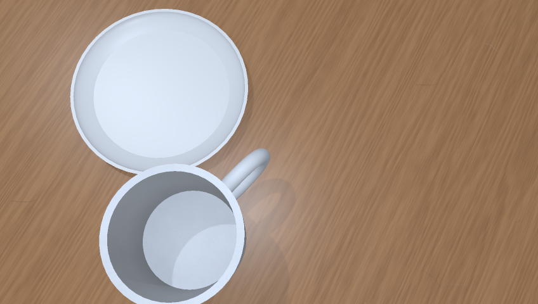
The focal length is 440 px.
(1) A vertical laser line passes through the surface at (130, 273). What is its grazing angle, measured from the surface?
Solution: about 2 degrees
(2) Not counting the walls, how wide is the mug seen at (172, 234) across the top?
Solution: about 7.4 centimetres
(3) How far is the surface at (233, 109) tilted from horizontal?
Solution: about 25 degrees
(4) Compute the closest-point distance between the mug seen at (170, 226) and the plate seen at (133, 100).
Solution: about 0.8 centimetres
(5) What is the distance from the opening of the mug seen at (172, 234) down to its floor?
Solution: about 6.4 centimetres
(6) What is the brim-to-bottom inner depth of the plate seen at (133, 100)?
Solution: about 0.7 centimetres
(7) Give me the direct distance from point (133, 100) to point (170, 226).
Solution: about 10.1 centimetres
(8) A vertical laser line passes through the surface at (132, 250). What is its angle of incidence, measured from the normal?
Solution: about 88 degrees
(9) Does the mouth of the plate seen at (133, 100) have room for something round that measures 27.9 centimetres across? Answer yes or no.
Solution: no
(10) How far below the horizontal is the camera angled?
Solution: about 77 degrees
